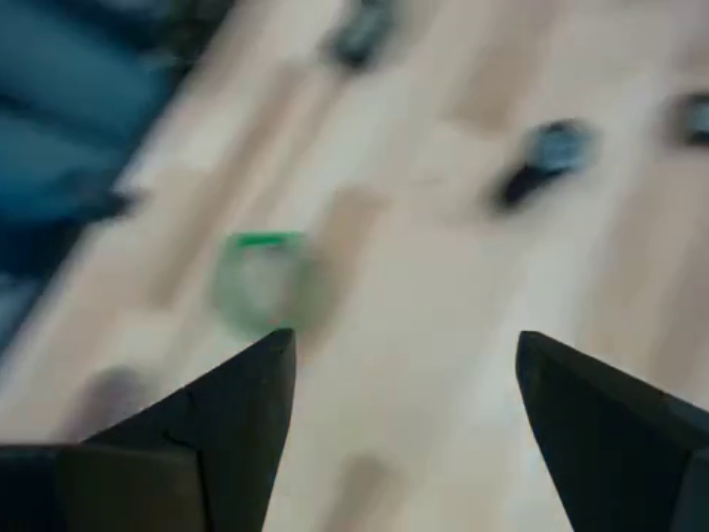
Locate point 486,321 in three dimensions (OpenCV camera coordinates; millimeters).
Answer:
(84, 35, 304)

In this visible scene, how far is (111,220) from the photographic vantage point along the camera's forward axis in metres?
0.34

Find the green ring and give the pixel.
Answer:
(259, 278)

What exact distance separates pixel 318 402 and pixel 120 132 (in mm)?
245

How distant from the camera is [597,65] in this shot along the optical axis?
0.35 meters

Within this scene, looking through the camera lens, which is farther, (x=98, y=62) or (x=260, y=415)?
(x=98, y=62)

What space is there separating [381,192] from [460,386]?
0.451 ft

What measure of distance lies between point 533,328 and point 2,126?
40.7 centimetres

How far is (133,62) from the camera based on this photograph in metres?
0.37

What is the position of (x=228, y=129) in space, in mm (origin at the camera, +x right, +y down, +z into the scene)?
(-92, -100, 354)

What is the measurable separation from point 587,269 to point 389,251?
0.421 ft

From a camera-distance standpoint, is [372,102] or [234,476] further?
[372,102]

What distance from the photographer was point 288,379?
0.10 metres

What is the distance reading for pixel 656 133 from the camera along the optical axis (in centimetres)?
33.0

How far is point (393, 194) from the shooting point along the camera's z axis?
332 millimetres

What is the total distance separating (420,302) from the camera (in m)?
0.31

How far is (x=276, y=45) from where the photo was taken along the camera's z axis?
0.37 metres

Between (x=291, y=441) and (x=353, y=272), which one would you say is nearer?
(x=291, y=441)
